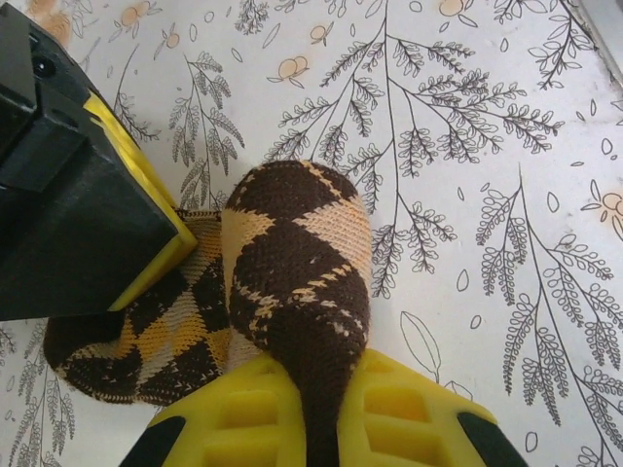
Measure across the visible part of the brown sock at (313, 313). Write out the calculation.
Actual span ≈ 3.2 cm
Edges: (229, 313), (369, 313)
Apparent span = 369 − 229 = 140 px
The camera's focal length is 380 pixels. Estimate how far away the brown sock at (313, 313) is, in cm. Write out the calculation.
Distance from the camera = focal length × actual span ÷ apparent span = 380 × 3.2 ÷ 140 = 8.7 cm
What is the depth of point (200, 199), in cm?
16.3
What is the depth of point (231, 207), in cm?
9.7
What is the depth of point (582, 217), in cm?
11.4
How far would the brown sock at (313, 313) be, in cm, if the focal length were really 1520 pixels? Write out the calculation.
Distance from the camera = focal length × actual span ÷ apparent span = 1520 × 3.2 ÷ 140 = 34.7 cm
